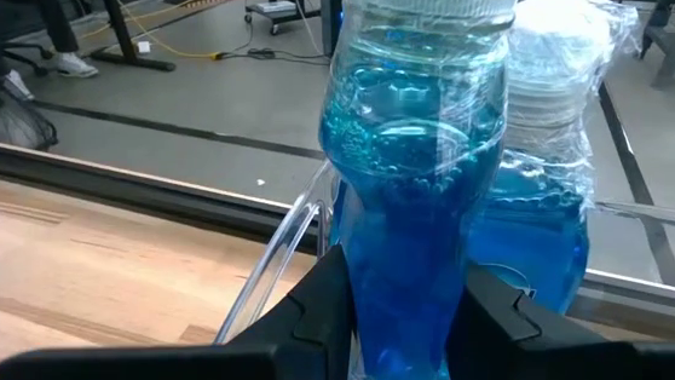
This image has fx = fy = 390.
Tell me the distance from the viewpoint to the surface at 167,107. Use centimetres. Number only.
231.4
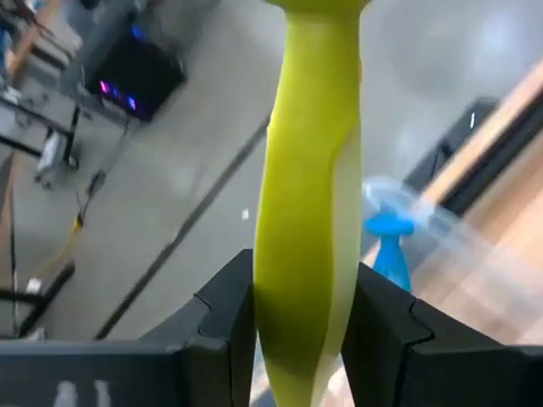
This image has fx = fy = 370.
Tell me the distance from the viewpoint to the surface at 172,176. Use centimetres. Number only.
227.7
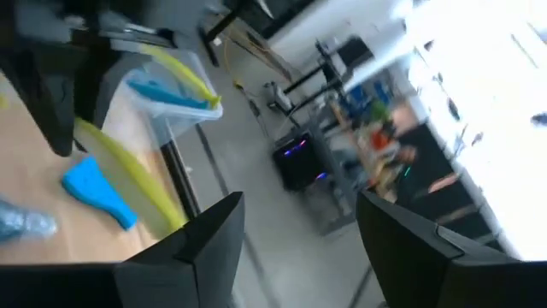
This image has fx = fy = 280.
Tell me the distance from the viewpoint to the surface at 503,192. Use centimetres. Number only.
347.7
